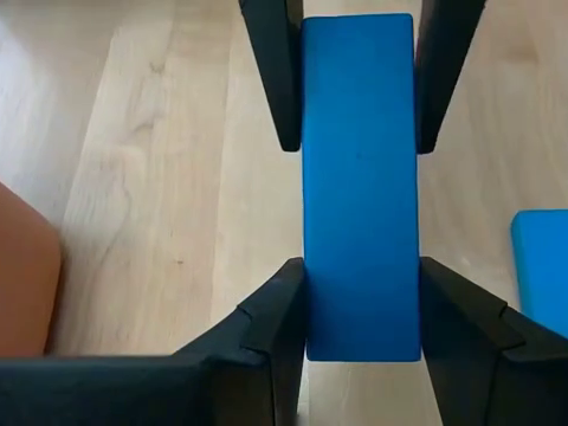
(1) What's the z-distance of the blue block @ x=361, y=178 from the camera, in centimetres? Number only.
Solution: 9.4
(2) What's the camera depth reading for the spot at x=320, y=72, in centimetres? Number only.
Solution: 9.7
(3) Need to know the nearer one: the spot at x=157, y=126 or the spot at x=330, y=312.
Solution: spot at x=330, y=312
(4) How far back from the lens is the spot at x=469, y=263, in centimetres? Number only.
Solution: 16.8
